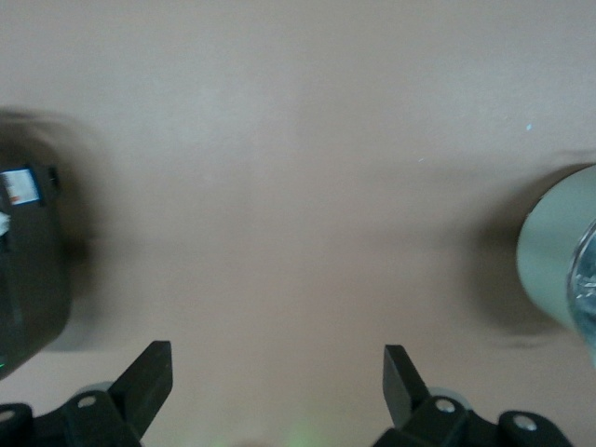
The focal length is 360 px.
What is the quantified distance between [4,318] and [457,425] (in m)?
0.556

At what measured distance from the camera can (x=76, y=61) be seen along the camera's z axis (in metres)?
0.530

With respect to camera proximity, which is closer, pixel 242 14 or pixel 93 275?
pixel 242 14

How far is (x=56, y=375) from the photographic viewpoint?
2.171 feet

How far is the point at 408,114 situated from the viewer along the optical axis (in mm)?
521

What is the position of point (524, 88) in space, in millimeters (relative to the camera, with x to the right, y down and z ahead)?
(316, -197, 504)

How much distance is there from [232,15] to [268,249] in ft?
1.131

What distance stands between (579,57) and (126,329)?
2.675ft

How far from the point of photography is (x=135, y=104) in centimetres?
54.0

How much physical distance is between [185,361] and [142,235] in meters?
0.238

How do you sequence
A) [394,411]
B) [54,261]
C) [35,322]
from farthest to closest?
[54,261] → [35,322] → [394,411]

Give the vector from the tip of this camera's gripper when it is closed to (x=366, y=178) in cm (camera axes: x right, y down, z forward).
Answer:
(10.9, -13.7, 38.2)

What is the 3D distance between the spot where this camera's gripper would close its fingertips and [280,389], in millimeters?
528

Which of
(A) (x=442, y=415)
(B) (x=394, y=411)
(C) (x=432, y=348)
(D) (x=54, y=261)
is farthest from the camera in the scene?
(C) (x=432, y=348)

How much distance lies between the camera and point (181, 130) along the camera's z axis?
54.5 cm

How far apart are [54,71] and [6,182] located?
0.633ft

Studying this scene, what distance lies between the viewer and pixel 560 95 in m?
0.504

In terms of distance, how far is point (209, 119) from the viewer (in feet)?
1.769

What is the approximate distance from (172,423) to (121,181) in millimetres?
455

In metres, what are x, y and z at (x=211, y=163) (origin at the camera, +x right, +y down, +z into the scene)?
(-0.137, -0.098, 0.554)

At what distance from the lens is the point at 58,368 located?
0.658 m

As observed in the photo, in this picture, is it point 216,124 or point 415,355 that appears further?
point 415,355

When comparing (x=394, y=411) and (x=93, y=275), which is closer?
(x=394, y=411)

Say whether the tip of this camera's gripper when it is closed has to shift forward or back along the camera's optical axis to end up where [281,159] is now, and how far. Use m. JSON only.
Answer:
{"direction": "forward", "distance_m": 0.382}

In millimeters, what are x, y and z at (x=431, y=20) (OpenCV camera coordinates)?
(179, -284, 491)

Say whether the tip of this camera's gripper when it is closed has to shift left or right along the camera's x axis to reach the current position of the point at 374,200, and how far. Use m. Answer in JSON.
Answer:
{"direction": "right", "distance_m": 0.123}

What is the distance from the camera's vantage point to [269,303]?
60.3 cm
